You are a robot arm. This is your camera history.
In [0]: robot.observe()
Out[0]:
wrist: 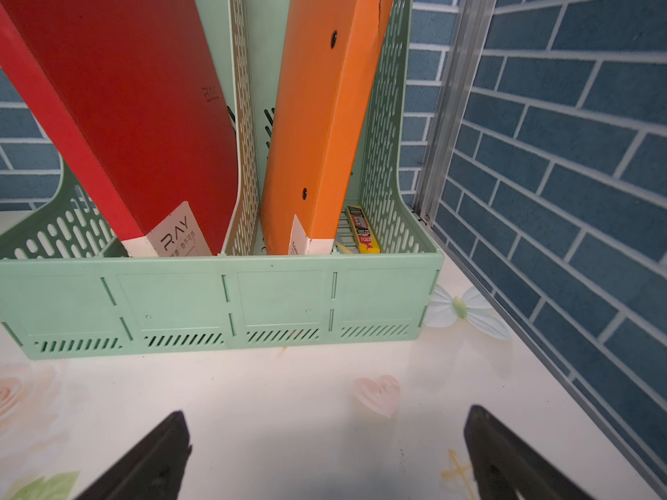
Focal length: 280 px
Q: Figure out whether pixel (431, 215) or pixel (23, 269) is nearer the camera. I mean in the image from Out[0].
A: Pixel (23, 269).
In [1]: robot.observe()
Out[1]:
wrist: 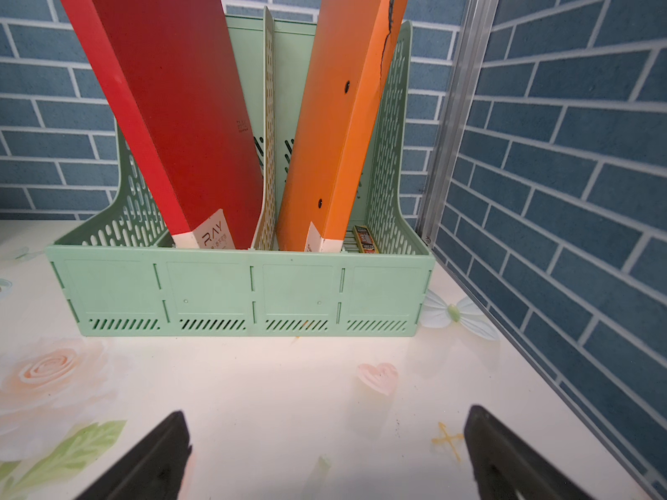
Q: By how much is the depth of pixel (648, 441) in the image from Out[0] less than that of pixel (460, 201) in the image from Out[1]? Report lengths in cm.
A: 25.2 cm.
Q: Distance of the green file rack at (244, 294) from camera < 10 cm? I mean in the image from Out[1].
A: No.
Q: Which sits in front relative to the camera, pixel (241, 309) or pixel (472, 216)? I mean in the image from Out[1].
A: Pixel (241, 309).
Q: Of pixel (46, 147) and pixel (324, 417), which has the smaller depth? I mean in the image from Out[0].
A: Pixel (324, 417).
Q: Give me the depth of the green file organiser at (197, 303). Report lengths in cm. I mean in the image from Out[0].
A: ~20.5 cm.
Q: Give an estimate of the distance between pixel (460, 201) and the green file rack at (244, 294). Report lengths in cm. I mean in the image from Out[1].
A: ~39.9 cm.
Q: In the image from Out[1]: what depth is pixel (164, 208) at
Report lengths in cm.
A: ~22.0 cm.
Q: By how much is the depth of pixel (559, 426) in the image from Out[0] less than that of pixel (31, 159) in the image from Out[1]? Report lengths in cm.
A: 20.7 cm.
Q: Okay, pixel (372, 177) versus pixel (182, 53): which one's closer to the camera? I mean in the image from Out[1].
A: Pixel (182, 53).
